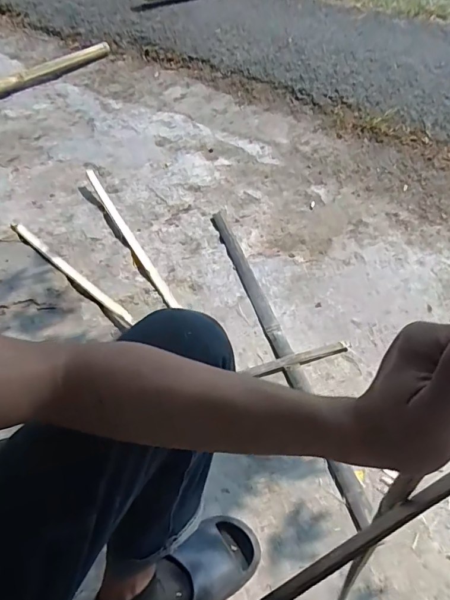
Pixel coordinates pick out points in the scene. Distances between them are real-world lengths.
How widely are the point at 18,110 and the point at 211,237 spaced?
1164 millimetres

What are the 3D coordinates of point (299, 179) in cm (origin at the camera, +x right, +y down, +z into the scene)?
(26.5, -42.7, 154.3)

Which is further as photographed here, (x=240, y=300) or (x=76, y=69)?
(x=76, y=69)

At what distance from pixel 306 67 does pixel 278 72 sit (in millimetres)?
121

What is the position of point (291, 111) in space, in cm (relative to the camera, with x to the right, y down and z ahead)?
(27.6, -78.5, 180.7)

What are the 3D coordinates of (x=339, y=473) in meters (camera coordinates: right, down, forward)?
(0.223, 0.336, 0.843)

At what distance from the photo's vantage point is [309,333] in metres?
1.094

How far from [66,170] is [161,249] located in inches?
20.85

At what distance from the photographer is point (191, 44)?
2.114 m

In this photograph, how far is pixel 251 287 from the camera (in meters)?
1.153

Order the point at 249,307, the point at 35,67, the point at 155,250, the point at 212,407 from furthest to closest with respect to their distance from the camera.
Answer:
the point at 35,67
the point at 155,250
the point at 249,307
the point at 212,407

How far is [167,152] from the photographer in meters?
1.592

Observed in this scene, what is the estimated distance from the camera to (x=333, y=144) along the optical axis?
1.698 m

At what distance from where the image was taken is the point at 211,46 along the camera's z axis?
7.028ft

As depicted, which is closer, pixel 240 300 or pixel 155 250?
pixel 240 300

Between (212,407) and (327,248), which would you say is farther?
(327,248)

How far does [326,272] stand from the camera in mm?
1238

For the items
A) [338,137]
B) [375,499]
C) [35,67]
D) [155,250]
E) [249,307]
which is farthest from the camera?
[35,67]

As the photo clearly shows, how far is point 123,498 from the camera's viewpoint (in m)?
0.442

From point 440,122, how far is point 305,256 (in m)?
0.972

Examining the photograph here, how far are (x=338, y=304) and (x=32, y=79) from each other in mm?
1752

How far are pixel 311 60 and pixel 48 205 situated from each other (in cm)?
132.1

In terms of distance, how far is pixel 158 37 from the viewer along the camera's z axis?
219.2 cm
